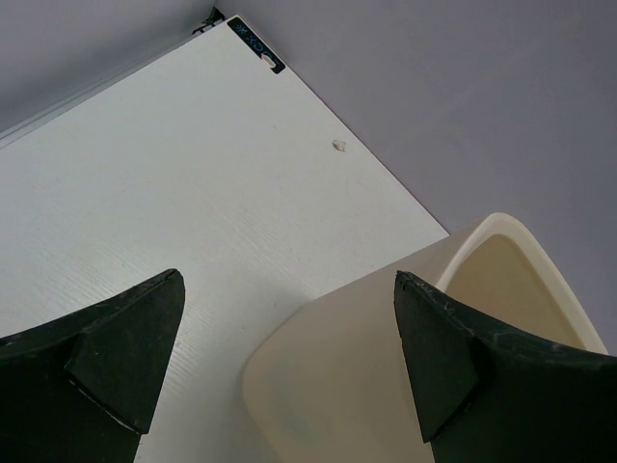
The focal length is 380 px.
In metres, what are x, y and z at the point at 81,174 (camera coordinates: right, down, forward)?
(-0.232, -0.064, 0.397)

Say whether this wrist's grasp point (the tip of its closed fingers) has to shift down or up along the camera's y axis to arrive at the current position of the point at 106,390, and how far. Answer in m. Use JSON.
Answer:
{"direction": "down", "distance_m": 0.021}

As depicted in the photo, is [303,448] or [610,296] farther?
[610,296]

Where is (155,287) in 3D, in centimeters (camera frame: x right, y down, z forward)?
(-4.7, 1.7, 12.1)

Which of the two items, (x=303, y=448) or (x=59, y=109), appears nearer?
(x=303, y=448)

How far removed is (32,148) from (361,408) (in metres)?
0.395

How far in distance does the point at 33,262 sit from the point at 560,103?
0.645 meters

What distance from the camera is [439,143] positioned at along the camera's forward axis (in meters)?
0.612

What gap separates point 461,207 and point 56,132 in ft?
2.010

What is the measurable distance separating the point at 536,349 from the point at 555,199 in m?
0.631

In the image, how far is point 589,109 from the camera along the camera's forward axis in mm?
489

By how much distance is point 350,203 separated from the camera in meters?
0.605

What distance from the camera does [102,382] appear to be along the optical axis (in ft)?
0.295

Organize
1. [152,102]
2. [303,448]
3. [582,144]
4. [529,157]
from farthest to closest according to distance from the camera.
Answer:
[529,157] > [582,144] > [152,102] > [303,448]

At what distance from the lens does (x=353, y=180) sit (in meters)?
0.625

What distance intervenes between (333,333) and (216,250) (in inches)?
8.04

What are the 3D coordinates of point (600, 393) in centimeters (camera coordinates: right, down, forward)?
(3.8, 2.0, 4.8)

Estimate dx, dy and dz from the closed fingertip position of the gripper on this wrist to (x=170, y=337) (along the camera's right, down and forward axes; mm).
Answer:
(-42, 20, -14)

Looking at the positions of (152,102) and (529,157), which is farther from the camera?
(529,157)

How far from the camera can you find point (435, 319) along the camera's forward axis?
101mm

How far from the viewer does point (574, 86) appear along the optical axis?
1.574ft

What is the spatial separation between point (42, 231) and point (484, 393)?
403 millimetres

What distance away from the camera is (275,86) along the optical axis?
1.980 ft

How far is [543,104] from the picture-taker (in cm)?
50.9

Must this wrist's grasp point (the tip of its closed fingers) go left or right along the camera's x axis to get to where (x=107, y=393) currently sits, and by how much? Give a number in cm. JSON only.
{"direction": "left", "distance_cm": 4.3}

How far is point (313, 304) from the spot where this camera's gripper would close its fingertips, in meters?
0.304

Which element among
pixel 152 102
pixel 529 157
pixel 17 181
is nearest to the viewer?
pixel 17 181
